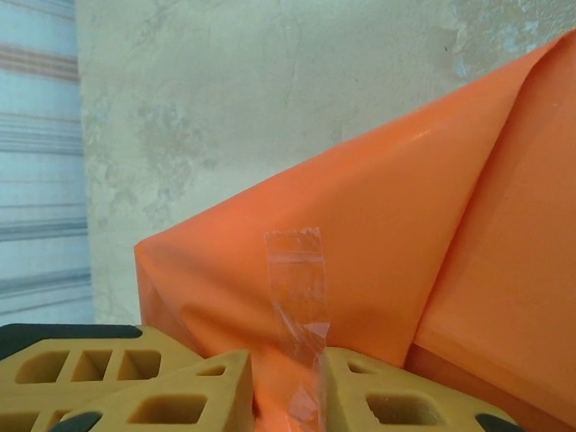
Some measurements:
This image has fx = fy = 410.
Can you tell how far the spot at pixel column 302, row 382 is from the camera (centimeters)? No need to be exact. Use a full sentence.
From the viewpoint of this photo, the spot at pixel column 302, row 382 is 9 centimeters away.
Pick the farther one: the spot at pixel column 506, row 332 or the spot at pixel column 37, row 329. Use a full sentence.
When the spot at pixel column 506, row 332 and the spot at pixel column 37, row 329 are compared by camera distance, the farther is the spot at pixel column 37, row 329.
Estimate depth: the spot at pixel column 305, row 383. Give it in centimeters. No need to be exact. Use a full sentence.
Relative to the camera, the spot at pixel column 305, row 383 sits at a depth of 9 centimeters.
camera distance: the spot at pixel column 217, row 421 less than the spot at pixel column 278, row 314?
Yes.
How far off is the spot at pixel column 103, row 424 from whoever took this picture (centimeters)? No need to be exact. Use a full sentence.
The camera sees the spot at pixel column 103, row 424 at a depth of 6 centimeters.
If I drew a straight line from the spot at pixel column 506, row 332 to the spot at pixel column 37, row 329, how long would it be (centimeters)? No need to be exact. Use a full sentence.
A string stretched from the spot at pixel column 506, row 332 to the spot at pixel column 37, row 329 would measure 12 centimeters.
